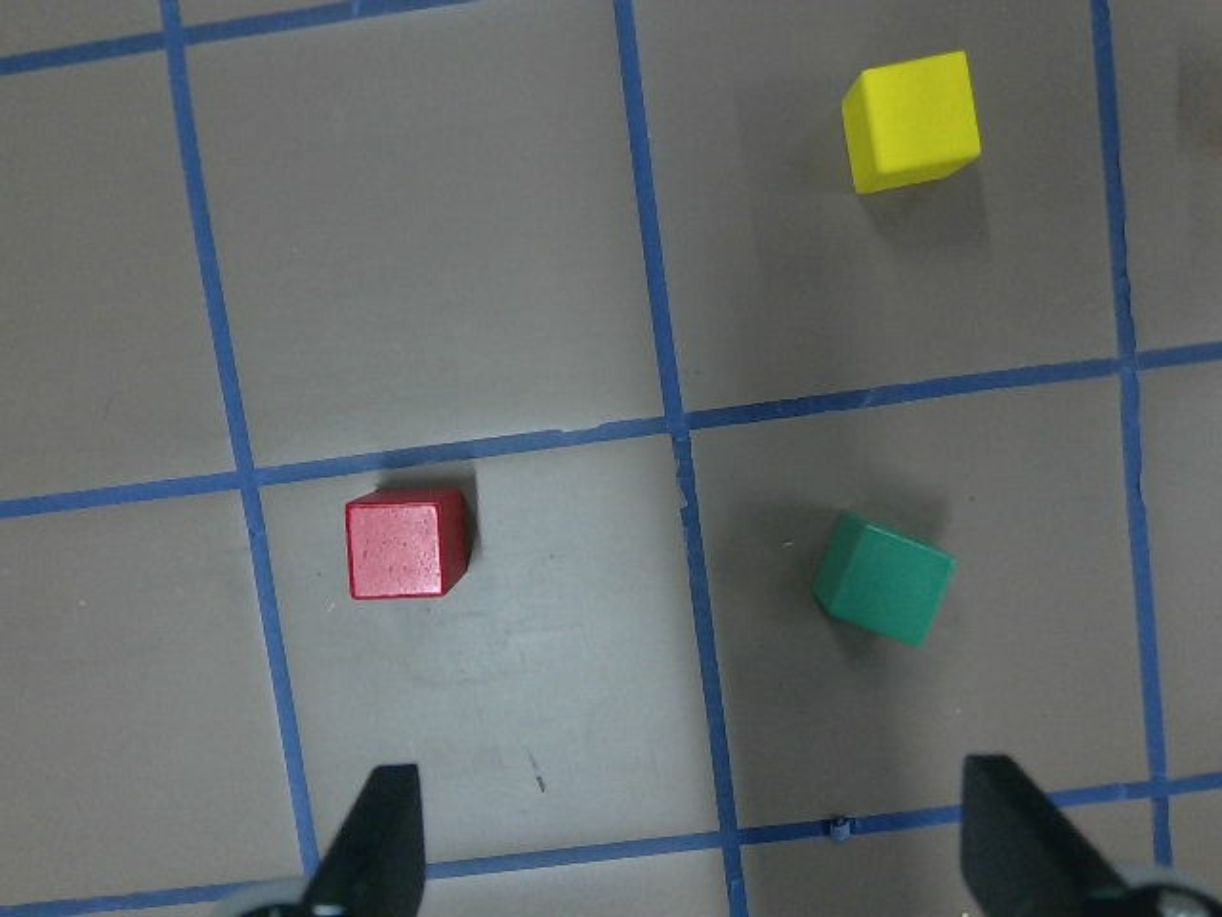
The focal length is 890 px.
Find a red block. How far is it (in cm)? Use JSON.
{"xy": [405, 533], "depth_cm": 43.6}
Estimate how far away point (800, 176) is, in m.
0.46
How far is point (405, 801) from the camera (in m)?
0.14
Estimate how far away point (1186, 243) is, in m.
0.46
